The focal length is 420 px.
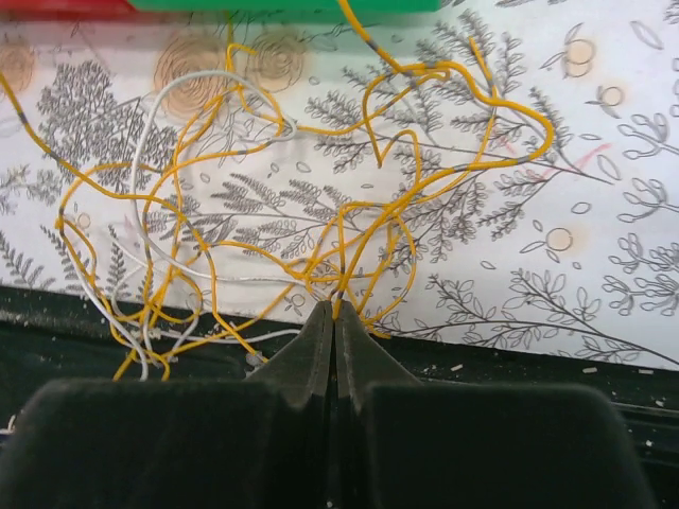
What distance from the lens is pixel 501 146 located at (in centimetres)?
15.8

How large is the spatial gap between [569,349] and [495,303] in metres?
0.03

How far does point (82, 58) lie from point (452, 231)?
19.5 cm

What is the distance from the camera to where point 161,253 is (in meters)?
0.19

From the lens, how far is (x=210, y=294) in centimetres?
19.2

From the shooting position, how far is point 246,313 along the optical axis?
188 mm

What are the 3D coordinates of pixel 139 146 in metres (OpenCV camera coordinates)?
(-0.094, -0.053, 0.194)

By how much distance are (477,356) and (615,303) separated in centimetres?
5.4

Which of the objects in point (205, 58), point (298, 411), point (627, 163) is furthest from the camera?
point (205, 58)

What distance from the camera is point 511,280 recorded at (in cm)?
16.0

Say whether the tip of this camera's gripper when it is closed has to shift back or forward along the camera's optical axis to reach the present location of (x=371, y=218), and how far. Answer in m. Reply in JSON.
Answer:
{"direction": "forward", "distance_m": 0.023}

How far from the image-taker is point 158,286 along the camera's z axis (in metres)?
0.20

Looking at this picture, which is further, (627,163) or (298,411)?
(627,163)

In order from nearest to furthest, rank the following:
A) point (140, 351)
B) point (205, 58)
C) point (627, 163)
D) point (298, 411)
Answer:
point (298, 411), point (627, 163), point (205, 58), point (140, 351)

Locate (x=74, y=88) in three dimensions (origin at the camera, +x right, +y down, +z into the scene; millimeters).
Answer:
(-131, -84, 203)

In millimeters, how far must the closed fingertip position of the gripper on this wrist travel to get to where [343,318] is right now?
24

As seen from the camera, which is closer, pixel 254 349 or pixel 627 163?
pixel 627 163

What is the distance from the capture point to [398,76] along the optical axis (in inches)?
6.54

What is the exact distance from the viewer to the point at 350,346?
10.1 cm

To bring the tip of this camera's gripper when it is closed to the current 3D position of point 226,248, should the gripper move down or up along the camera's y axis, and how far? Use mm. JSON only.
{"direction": "up", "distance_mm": 24}

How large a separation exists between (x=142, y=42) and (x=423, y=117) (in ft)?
0.45

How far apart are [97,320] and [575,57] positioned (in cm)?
24.3

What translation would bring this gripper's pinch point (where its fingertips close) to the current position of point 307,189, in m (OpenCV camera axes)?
(-0.013, -0.049, 0.029)

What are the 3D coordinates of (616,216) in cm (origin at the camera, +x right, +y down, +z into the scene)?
(10.1, -1.5, 15.0)

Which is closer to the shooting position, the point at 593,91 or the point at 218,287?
the point at 593,91

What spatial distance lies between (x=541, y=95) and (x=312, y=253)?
0.354 feet

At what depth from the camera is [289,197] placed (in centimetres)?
18.0
